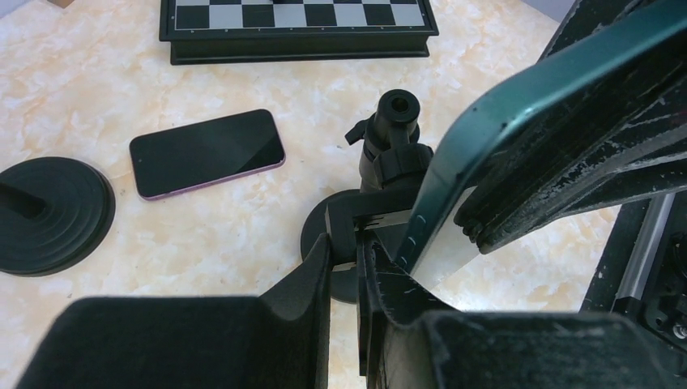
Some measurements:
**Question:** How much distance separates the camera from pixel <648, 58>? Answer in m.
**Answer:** Approximately 0.072 m.

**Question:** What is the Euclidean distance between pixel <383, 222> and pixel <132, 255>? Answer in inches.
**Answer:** Estimated: 11.4 in.

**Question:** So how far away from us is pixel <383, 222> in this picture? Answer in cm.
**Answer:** Around 13.3 cm.

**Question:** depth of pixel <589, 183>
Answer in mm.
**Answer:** Depth: 92 mm.

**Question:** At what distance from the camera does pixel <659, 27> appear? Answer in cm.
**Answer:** Maybe 6.1 cm.

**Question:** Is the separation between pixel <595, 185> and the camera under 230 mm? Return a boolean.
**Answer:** True

